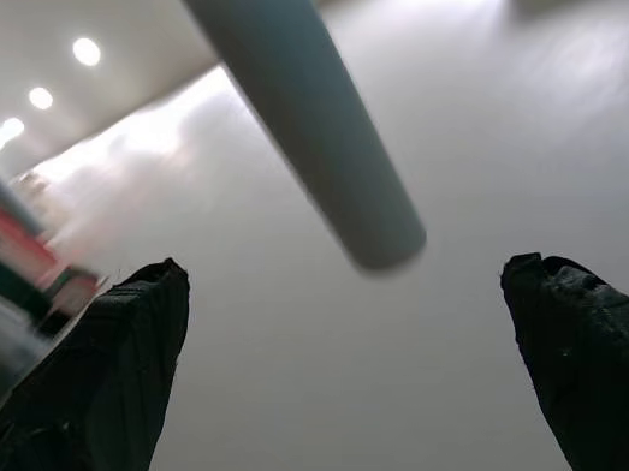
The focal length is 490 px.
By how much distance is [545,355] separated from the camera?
8.6cm

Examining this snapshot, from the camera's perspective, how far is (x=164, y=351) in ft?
0.286

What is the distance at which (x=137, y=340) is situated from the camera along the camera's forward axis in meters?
0.075

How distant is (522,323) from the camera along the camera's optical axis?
0.094m

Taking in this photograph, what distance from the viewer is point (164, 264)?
3.99 inches

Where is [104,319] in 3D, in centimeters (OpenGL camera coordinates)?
(-3.3, -1.3, -7.5)

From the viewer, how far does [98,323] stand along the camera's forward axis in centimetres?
7.5

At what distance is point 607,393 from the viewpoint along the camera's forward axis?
0.231ft

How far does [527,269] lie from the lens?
9.5 cm

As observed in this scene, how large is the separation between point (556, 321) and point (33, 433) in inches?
3.09

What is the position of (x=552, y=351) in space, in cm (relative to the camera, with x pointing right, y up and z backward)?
(4.0, -2.0, -8.3)

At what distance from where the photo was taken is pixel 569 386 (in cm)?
8.0

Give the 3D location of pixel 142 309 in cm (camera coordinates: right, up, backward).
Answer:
(-2.8, -1.2, -7.9)
